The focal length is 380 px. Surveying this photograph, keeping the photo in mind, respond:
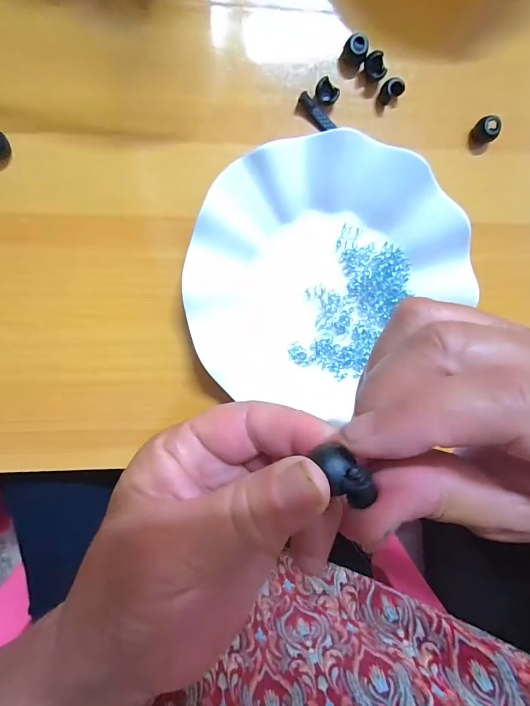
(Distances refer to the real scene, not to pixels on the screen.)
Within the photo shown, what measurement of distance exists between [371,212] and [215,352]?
0.14 metres

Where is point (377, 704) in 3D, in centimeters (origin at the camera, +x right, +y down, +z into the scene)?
(6.0, 18.6, 19.8)

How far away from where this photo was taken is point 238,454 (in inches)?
5.45

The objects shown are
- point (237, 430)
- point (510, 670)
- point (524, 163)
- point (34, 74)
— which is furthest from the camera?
point (524, 163)

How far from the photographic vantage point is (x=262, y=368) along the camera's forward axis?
0.25 meters

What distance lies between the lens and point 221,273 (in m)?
0.24

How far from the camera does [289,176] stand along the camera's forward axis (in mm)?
234

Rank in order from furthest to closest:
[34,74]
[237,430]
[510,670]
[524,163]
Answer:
[524,163], [34,74], [510,670], [237,430]

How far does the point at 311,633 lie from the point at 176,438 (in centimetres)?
18.8

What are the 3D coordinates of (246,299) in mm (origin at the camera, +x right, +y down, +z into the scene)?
(-12, -35, 248)

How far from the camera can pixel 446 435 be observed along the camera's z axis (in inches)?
3.67

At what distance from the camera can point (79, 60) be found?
227 millimetres

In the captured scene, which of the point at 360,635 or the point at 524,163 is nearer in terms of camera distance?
the point at 360,635

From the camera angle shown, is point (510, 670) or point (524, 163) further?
point (524, 163)

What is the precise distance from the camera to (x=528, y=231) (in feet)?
0.97

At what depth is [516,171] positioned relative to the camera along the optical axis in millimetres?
292

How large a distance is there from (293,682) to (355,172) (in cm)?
30.3

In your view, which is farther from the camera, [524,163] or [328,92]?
[524,163]

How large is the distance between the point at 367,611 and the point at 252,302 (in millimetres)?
223

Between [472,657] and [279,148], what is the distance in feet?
1.04

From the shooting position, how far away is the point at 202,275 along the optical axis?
0.23 metres

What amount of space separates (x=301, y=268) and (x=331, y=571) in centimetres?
22.3

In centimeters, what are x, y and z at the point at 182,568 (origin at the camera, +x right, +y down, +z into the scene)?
(-2.5, 6.6, 11.4)
